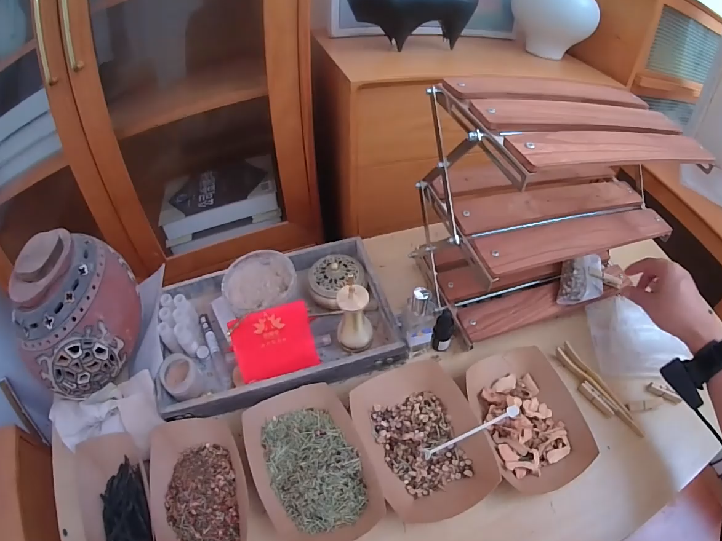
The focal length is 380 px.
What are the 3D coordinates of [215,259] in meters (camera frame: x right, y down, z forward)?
(-0.306, -0.024, 0.751)

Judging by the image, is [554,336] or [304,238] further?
[304,238]

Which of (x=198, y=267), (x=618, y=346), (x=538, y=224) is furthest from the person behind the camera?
(x=198, y=267)

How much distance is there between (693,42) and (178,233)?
57.89 inches

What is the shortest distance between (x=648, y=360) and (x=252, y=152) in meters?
0.883

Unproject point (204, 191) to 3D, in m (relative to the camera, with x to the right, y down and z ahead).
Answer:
(-0.352, -0.171, 0.777)

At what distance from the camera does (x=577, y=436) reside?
34.5 cm

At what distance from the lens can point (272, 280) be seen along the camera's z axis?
48.2cm

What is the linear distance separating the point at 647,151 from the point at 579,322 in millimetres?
271

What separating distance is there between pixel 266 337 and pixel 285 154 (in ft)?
1.165

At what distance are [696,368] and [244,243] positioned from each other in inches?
31.25

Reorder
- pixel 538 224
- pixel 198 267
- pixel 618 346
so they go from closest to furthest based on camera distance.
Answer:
pixel 538 224
pixel 618 346
pixel 198 267

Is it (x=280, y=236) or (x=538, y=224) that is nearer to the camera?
(x=538, y=224)

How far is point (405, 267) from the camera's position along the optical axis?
1.793 feet

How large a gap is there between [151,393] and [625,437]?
0.580 m

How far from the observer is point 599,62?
714 millimetres

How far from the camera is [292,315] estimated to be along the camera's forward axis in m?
0.428

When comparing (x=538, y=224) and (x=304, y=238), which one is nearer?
(x=538, y=224)

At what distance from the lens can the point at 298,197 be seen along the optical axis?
71.7cm

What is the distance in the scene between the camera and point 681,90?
71.3 cm

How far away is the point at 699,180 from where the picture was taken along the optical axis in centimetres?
62.2

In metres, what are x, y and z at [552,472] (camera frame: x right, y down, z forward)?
(0.195, 0.223, 0.330)

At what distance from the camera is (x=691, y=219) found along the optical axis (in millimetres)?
586
